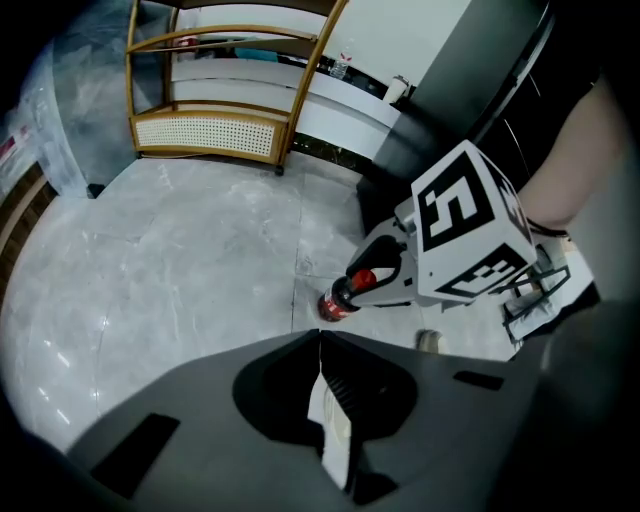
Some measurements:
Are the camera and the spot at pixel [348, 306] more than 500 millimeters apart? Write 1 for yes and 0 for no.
0

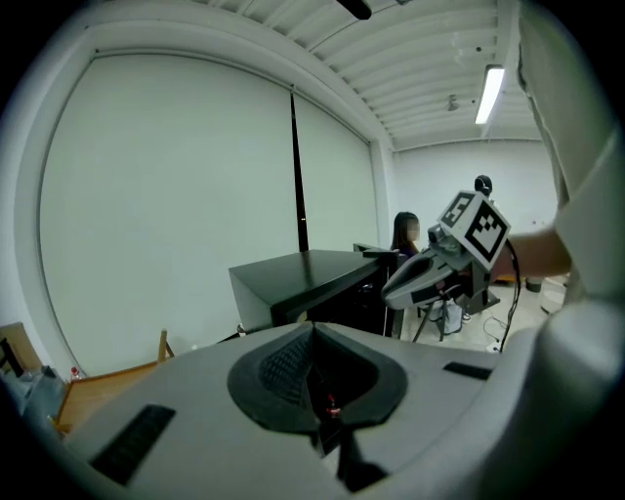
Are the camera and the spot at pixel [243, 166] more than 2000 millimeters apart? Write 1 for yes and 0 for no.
0

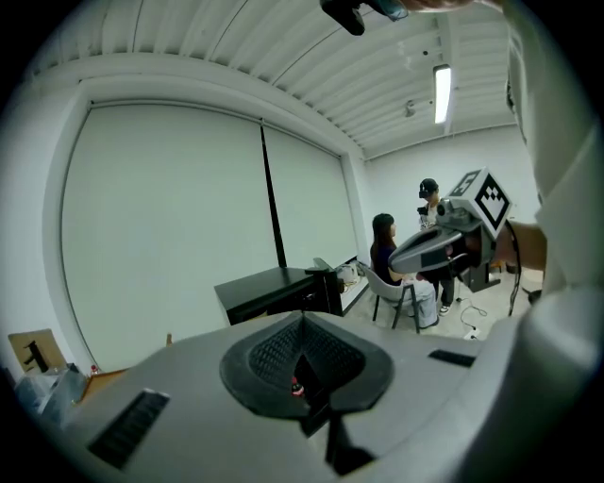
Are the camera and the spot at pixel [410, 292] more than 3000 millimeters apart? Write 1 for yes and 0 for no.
0

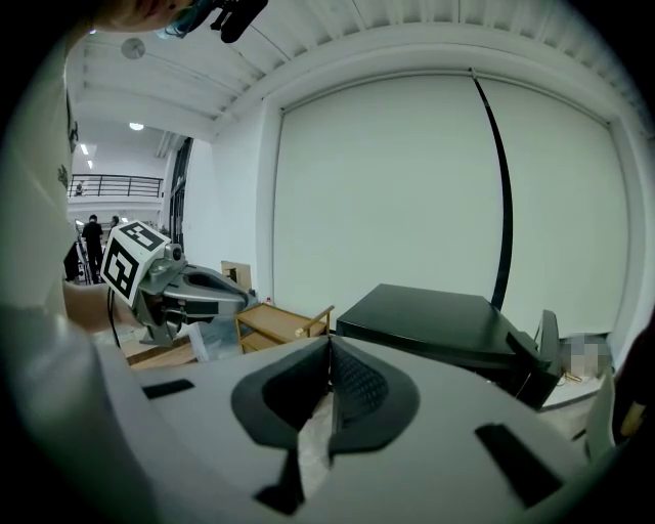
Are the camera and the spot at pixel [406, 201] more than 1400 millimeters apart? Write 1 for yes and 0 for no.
0

